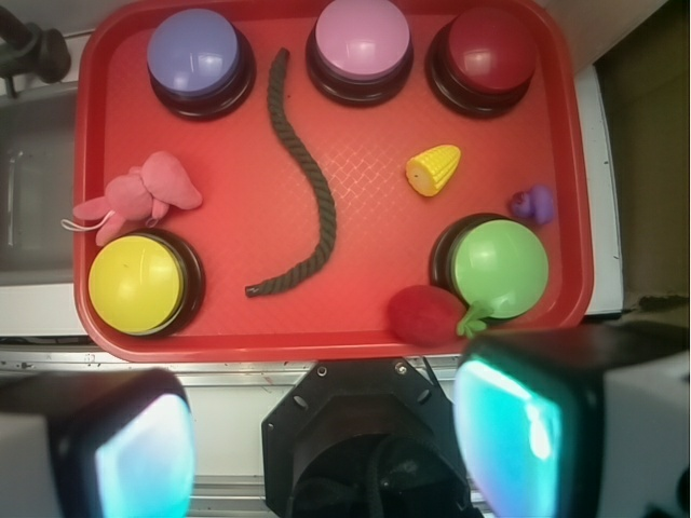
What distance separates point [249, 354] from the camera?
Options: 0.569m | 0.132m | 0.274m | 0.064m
0.274m
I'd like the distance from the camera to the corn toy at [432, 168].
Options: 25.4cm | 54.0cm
25.4cm
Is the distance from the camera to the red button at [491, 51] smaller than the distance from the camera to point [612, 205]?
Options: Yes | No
Yes
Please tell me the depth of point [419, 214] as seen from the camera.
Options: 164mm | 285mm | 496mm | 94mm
285mm
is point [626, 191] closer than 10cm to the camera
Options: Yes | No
No
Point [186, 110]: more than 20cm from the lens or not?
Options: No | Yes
Yes
